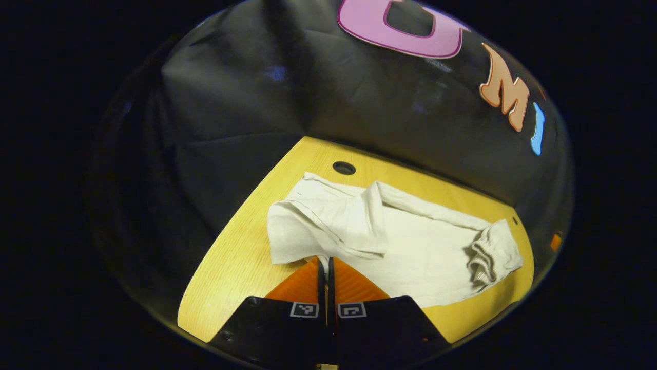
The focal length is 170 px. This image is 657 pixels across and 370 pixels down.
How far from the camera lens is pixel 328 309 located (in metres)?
0.069

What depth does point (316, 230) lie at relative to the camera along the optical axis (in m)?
0.209

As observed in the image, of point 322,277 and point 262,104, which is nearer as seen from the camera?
point 322,277

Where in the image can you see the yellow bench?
[230, 266]

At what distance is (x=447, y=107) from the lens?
0.900 feet

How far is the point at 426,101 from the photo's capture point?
285 mm

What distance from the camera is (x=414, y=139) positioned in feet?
1.248

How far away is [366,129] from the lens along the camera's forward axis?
0.395 meters

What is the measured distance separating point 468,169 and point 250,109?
2.208ft

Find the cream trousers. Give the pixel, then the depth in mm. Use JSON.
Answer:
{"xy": [400, 241], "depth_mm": 226}

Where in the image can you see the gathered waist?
(487, 252)

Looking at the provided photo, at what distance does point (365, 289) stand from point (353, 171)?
12.30 inches

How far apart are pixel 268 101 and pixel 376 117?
265 millimetres

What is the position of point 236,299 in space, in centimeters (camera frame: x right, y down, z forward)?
(-10.8, 14.9, 12.7)

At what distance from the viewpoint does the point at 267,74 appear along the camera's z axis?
0.874 feet

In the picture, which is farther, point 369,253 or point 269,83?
point 269,83

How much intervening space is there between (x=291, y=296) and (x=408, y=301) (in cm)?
7.0

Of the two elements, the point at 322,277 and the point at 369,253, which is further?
the point at 369,253

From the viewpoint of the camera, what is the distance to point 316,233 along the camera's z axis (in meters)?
0.207

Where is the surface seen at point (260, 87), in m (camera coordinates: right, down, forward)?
(-0.156, -0.260, 0.286)
